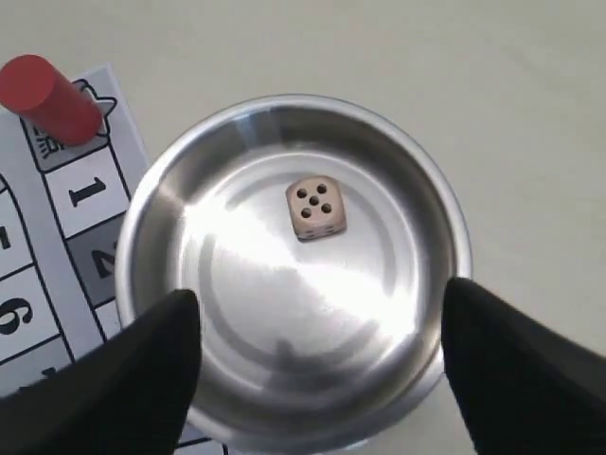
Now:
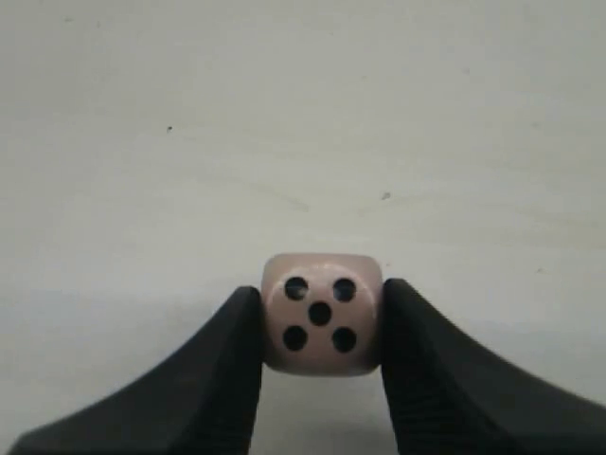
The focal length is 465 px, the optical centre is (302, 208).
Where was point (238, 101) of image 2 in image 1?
out of view
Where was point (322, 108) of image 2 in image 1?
out of view
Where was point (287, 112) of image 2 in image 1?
out of view
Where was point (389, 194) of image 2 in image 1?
out of view
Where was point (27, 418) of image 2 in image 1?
[565, 229]
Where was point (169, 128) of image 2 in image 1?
out of view
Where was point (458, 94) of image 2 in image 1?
out of view
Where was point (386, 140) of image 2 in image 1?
out of view
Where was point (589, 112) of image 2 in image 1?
out of view
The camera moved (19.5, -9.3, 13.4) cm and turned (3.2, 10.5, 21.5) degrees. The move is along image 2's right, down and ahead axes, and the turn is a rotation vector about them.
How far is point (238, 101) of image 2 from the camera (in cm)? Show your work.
Match in image 1: out of view, so can't triangulate
Depth by eye ≈ 20.3 cm
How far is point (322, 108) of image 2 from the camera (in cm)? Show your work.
Match in image 1: out of view, so can't triangulate
Depth by eye ≈ 20.3 cm
